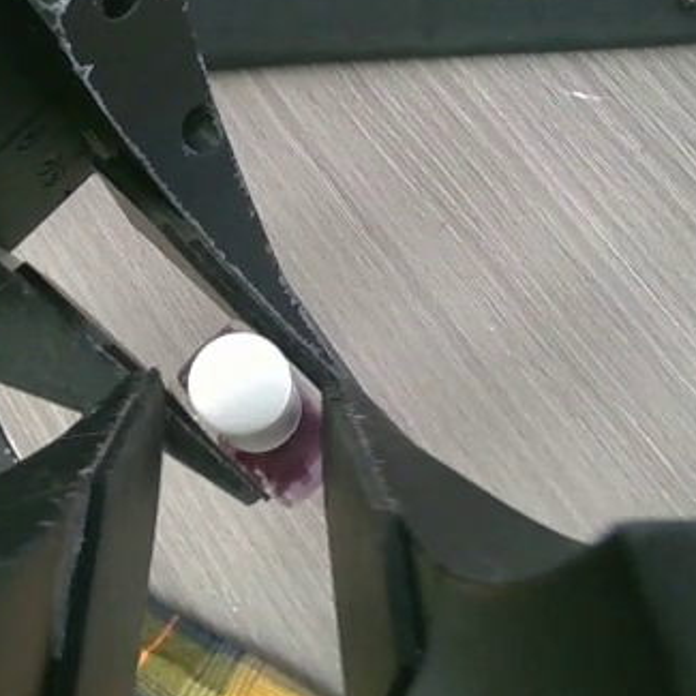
Say whether the cap seen at 245,384 is less than 6 cm from the pincer tips.
(A) Yes
(B) No
=> A
